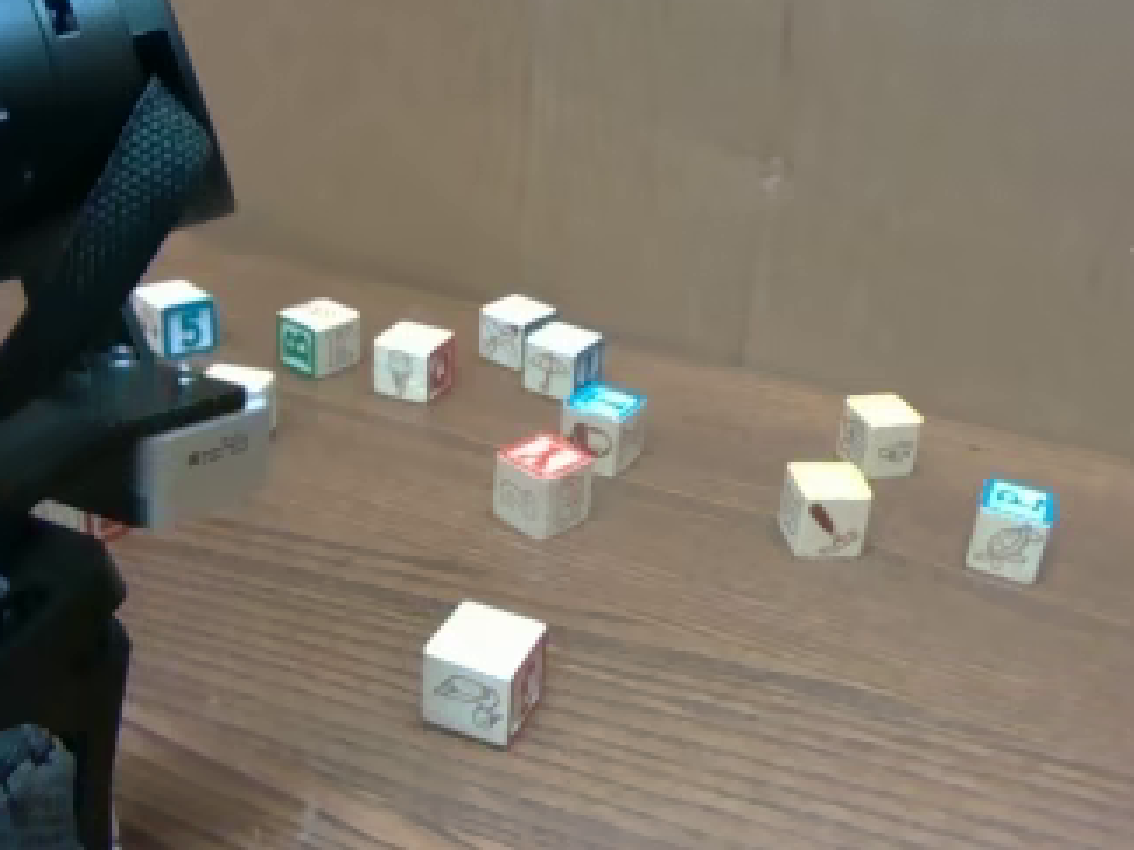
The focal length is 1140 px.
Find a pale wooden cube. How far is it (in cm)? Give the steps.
Location: (484, 648)
Edges: (465, 733), (501, 609)
Span in the image = √((501 - 465)² + (733 - 609)²) = 129 px
True span ≈ 4.0 cm
Distance from the camera = focal length · true span / span in the image = 1140 · 4.0 / 129 = 35.3 cm
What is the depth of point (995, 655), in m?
0.433
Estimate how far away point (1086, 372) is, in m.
0.596
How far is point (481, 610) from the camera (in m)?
0.375
